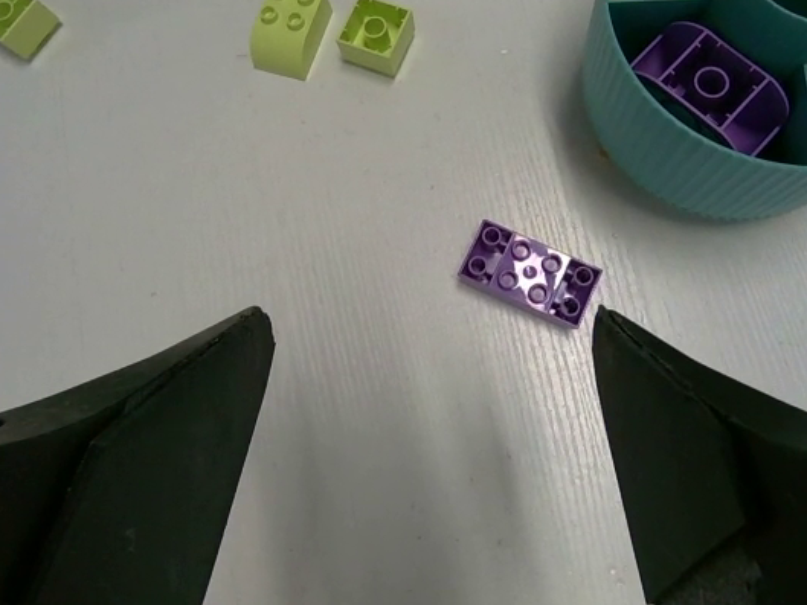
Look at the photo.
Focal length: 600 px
The longest visible dimension of the purple lego at (508, 264) is 6.3 centimetres.
For the purple lego at (508, 264), the width is 3.2 centimetres.
The purple lego at (508, 264) appears at a camera distance of 29.2 centimetres.
From the look of it, the round teal bowl is 23.7 centimetres from the camera.
